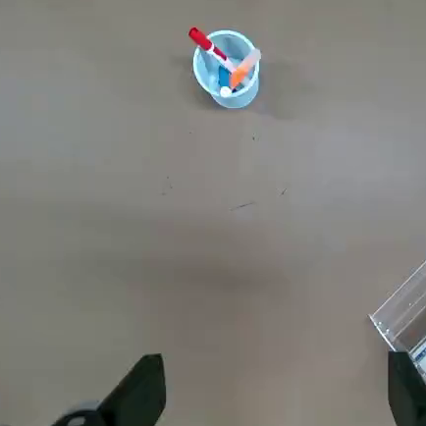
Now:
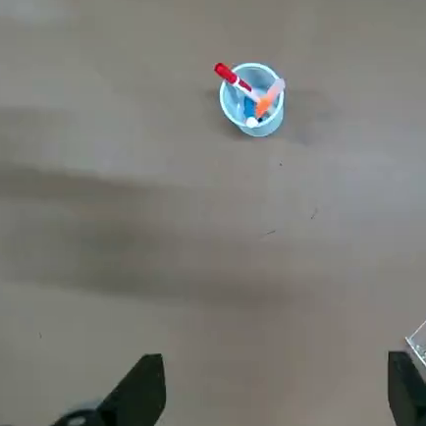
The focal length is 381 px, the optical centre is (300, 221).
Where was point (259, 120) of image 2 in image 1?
[233, 91]
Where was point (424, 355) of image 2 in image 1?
[385, 332]
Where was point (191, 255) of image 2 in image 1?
[158, 226]
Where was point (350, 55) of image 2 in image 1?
[329, 31]
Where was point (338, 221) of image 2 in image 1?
[308, 198]
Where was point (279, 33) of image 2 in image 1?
[257, 2]
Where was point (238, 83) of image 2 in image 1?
[212, 51]
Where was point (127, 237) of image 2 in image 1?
[90, 205]
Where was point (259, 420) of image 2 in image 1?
[222, 392]
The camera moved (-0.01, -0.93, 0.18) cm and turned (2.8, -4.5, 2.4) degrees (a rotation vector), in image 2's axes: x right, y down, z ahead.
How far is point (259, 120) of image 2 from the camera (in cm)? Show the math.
Match in image 1: (233, 91)
Lens distortion: small
Without the rotation = (233, 91) rotated by (-2.8, 4.5, -2.4) degrees = (259, 115)
Disparity in y = 115 - 120 = -5 px, too small to triangulate
Depth ~ 58.4 cm
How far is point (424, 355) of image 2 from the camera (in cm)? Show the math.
Match in image 1: (385, 332)
Lens distortion: small
Without the rotation = (385, 332) rotated by (-2.8, 4.5, -2.4) degrees = (424, 351)
Disparity in y = 351 - 355 = -4 px, too small to triangulate
Depth ~ 63.9 cm
